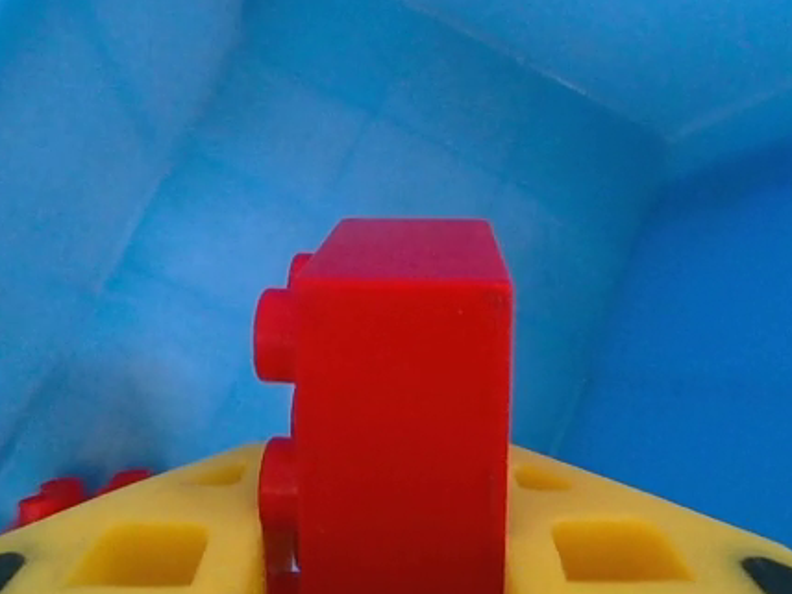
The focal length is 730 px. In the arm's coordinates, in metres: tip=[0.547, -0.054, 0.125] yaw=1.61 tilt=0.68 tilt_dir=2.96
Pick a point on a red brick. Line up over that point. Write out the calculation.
Red brick: pixel (398, 396)
Spot straight below the gripper: (380, 485)
Offset right in the picture ≈ -0.005 m, after correcting for the viewing angle (in raw pixels, the point is right of the landing spot)
Offset up in the picture ≈ 0.012 m
Picture right, in the arm's axes = (cos(yaw), sin(yaw)) = (cos(1.61), sin(1.61)) = (-0.039, 0.999)
Picture up, in the arm's axes = (-sin(yaw), cos(yaw)) = (-0.999, -0.039)
Move = offset right × picture right + offset up × picture up = -0.005 × (-0.039, 0.999) + 0.012 × (-0.999, -0.039) = (-0.012, -0.005) m
Target = tip + move = (0.547, -0.054) + (-0.012, -0.005) = (0.535, -0.059) m
Length of the move = √((-0.012)² + (-0.005)²) = 0.013 m
Lined up to begin with (within 0.02 m)? 0.013 < 0.02, so yes
